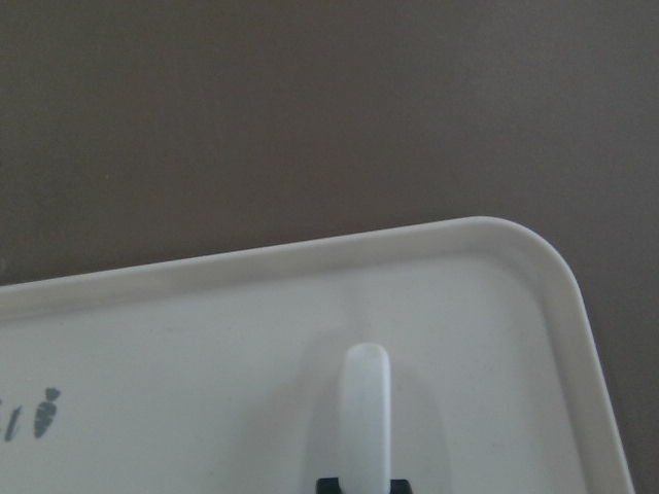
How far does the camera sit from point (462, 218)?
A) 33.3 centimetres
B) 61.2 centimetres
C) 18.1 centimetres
C
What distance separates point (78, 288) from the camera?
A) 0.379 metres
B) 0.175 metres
B
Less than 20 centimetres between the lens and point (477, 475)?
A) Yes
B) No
A
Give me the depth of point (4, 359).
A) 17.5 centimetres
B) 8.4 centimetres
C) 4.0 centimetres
A
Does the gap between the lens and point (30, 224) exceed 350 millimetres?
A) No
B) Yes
A
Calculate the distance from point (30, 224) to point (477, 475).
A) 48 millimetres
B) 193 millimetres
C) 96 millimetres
B
